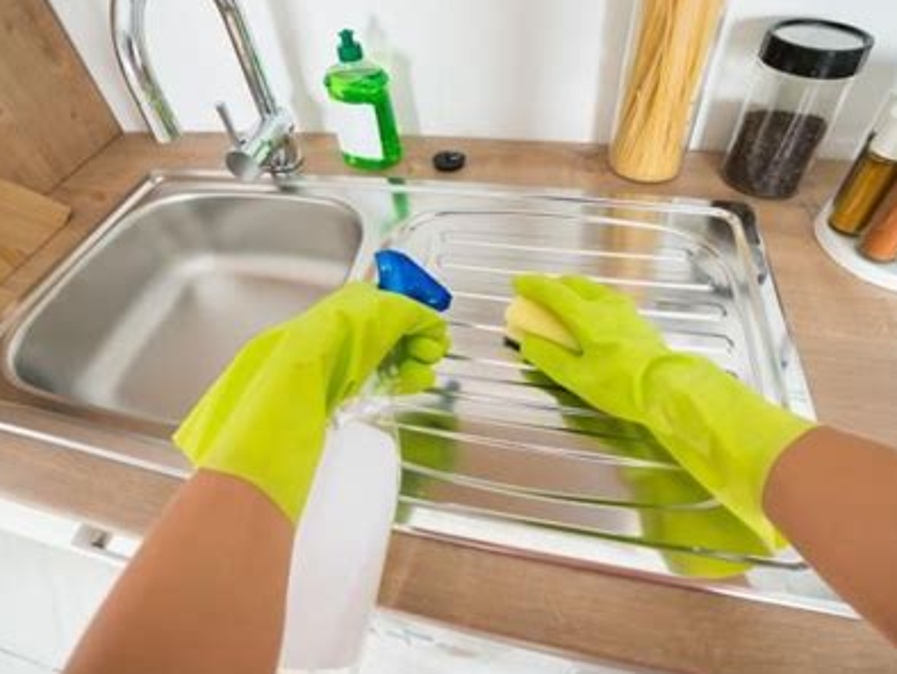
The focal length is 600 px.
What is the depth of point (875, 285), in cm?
52.6
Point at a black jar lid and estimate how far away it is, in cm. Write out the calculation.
Pixel: (816, 48)
Edge pixels: (763, 46), (868, 51)
Size in the image = √((868 − 763)² + (51 − 46)²) = 105 px
Real size ≈ 8.8 cm
Distance = focal length × real size ÷ size in the image = 600 × 8.8 ÷ 105 = 50.3 cm
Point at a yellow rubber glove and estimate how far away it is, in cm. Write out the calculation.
Pixel: (663, 392)
Edge pixels: (515, 278), (779, 536)
Size in the image = √((779 − 515)² + (536 − 278)²) = 369 px
Real size ≈ 26.4 cm
Distance = focal length × real size ÷ size in the image = 600 × 26.4 ÷ 369 = 42.9 cm
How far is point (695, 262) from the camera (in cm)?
58.4
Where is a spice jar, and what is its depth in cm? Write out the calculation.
Pixel: (793, 103)
Edge pixels: (745, 192), (834, 21)
Size in the image = √((834 − 745)² + (192 − 21)²) = 193 px
Real size ≈ 18.4 cm
Distance = focal length × real size ÷ size in the image = 600 × 18.4 ÷ 193 = 57.2 cm
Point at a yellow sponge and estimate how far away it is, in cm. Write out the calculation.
Pixel: (536, 324)
Edge pixels: (506, 310), (579, 347)
Size in the image = √((579 − 506)² + (347 − 310)²) = 82 px
Real size ≈ 6.9 cm
Distance = focal length × real size ÷ size in the image = 600 × 6.9 ÷ 82 = 50.5 cm
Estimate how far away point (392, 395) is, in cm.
50.7
